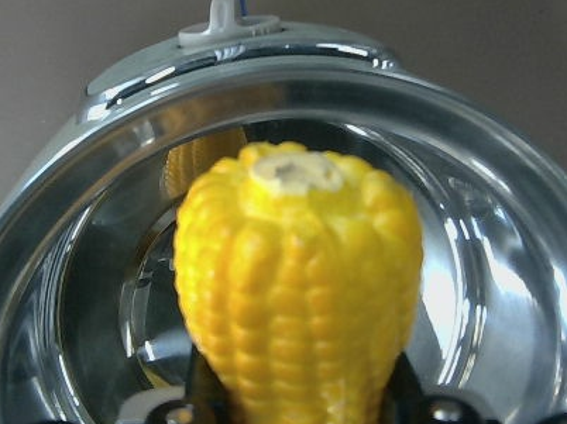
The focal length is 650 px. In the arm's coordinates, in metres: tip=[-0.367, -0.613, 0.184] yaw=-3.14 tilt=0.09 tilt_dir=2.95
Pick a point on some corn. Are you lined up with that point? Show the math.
Corn: at (298, 242)
Where the gripper would land: (291, 358)
Gap right in the picture ≈ -0.006 m
Gap up in the picture ≈ 0.042 m
Picture right, in the arm's axes = (cos(yaw), sin(yaw)) = (cos(-3.14), sin(-3.14)) = (-1.000, -0.002)
Picture up, in the arm's axes = (-sin(yaw), cos(yaw)) = (0.002, -1.000)
Move = gap right × picture right + gap up × picture up = -0.006 × (-1.000, -0.002) + 0.042 × (0.002, -1.000) = (0.006, -0.042) m
New position = tip + move = (-0.367, -0.613) + (0.006, -0.042) = (-0.361, -0.655) m
Distance to move = √(0.006² + (-0.042)²) = 0.042 m
Lined up (within 0.02 m)? 0.042 ≥ 0.02, so no
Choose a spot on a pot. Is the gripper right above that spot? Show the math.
Pot: at (59, 326)
Where the gripper would land: (291, 358)
Gap right in the picture ≈ -0.079 m
Gap up in the picture ≈ -0.041 m (as if seen from straight overhead; perspective puts the point's pixel above the landing spot)
Picture right, in the arm's axes = (cos(yaw), sin(yaw)) = (cos(-3.14), sin(-3.14)) = (-1.000, -0.002)
Picture up, in the arm's axes = (-sin(yaw), cos(yaw)) = (0.002, -1.000)
Move = gap right × picture right + gap up × picture up = -0.079 × (-1.000, -0.002) + (-0.041) × (0.002, -1.000) = (0.079, 0.041) m
New position = tip + move = (-0.367, -0.613) + (0.079, 0.041) = (-0.288, -0.572) m
Distance to move = √(0.079² + 0.041²) = 0.089 m
Lined up (within 0.02 m)? 0.089 ≥ 0.02, so no
